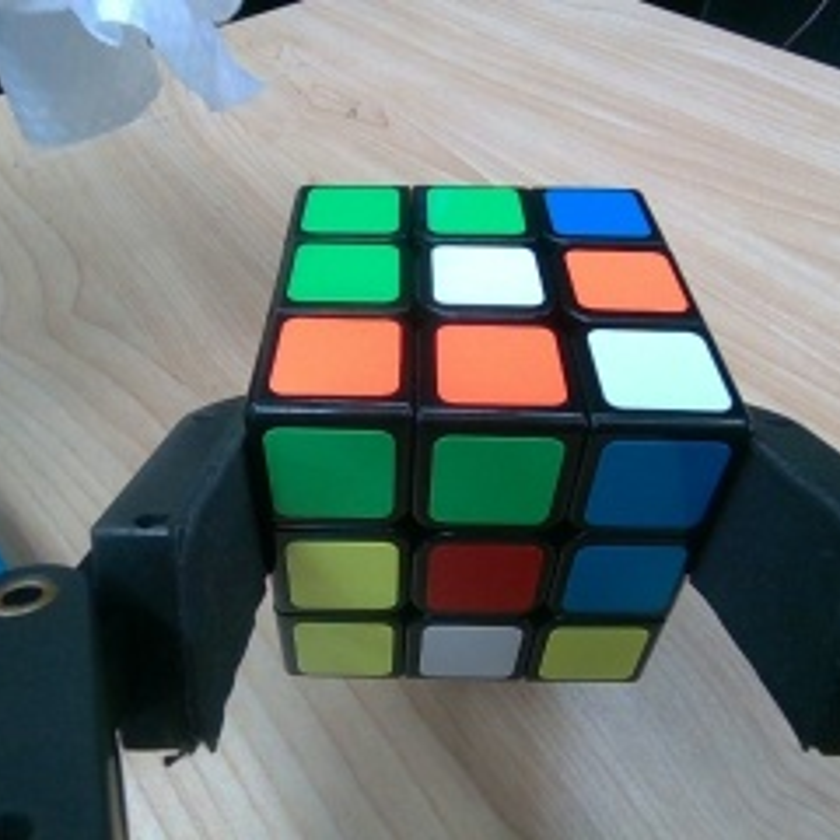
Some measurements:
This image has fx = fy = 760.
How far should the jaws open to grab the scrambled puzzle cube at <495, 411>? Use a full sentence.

From the image, the width of the scrambled puzzle cube at <495, 411> is estimated at 4.9 cm.

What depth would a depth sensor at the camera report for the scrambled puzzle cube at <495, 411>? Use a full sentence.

From where the picture was taken, the scrambled puzzle cube at <495, 411> is about 7.4 cm away.

